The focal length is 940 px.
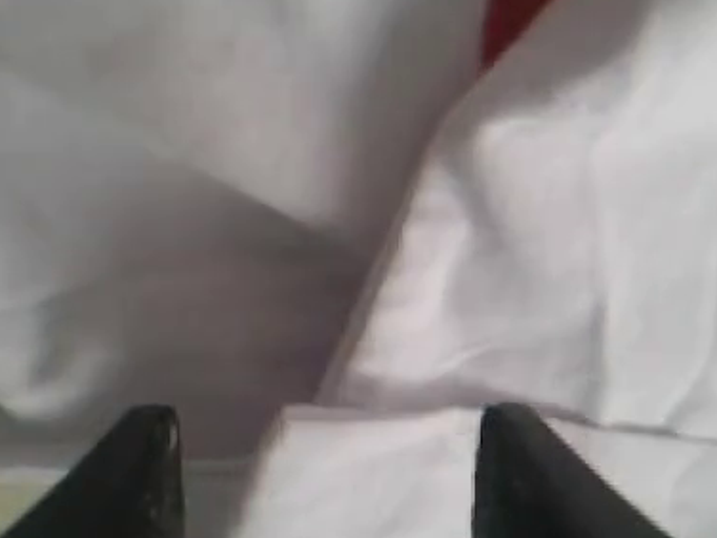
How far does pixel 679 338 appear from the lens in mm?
168

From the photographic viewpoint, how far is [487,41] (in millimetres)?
156

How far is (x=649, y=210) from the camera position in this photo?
156 millimetres

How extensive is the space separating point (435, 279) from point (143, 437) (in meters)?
0.068

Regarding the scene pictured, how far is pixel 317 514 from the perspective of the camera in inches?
7.01

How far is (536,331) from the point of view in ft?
0.542

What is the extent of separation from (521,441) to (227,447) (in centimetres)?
9.2

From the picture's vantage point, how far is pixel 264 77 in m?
0.155

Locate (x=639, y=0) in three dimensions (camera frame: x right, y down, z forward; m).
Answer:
(0.042, -0.041, 0.142)

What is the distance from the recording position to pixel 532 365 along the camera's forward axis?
6.71 inches

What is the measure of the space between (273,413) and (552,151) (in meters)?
0.076

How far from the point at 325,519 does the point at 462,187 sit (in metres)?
0.071

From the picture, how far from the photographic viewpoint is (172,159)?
0.523 ft

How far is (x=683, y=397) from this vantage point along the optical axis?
17.4cm

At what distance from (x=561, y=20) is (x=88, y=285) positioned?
9.4 cm

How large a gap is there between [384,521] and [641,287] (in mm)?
67

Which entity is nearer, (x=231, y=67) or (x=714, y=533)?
(x=231, y=67)

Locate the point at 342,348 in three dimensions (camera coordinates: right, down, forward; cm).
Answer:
(-0.3, 1.4, 17.3)

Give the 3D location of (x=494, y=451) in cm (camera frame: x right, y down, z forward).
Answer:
(1.5, 2.1, 10.9)
